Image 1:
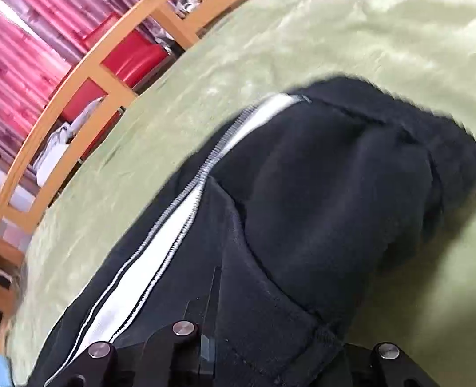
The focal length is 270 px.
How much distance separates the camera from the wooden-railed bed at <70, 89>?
I'd say 71.2 cm.
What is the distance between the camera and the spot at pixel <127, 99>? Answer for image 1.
I'd estimate 81.3 cm.
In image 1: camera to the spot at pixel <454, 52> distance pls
The camera is 17.7 cm from the spot at pixel <454, 52>.
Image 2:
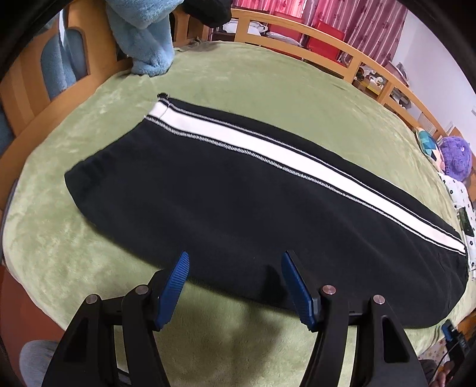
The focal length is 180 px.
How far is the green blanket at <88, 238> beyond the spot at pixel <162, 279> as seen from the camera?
The green blanket at <88, 238> is farther by 5.8 cm.
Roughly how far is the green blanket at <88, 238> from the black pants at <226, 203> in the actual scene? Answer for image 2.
It comes to 15.0 cm.
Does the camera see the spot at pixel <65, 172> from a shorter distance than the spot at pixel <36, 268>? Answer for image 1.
No
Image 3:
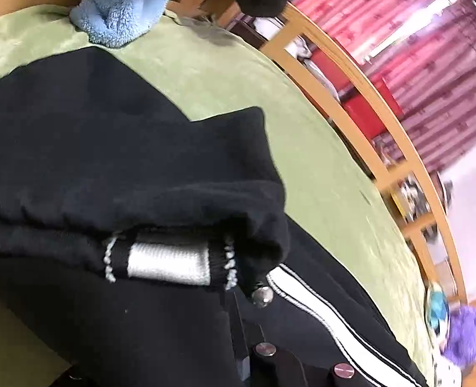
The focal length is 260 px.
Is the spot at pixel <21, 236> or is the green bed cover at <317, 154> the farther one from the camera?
The green bed cover at <317, 154>, it's more distant.
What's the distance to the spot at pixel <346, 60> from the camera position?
Roughly 75.9 cm from the viewpoint.
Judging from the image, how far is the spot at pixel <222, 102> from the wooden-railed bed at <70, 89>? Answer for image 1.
Somewhere around 62.5 cm.
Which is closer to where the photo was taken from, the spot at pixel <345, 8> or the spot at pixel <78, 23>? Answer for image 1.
Pretty sure it's the spot at pixel <345, 8>.
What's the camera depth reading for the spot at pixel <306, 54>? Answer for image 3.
Maybe 169.8 cm.
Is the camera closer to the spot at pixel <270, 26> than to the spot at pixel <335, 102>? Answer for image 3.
No
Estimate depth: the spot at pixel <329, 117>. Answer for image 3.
Close to 91.1 cm.
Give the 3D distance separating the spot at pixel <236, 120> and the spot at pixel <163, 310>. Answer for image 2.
24.8 cm or so.
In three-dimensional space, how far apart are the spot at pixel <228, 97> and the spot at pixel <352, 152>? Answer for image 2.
It comes to 28.5 cm.
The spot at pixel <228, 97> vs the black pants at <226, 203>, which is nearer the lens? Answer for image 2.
I'd say the black pants at <226, 203>.
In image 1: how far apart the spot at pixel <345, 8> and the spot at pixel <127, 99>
That's roughly 70.5 cm.
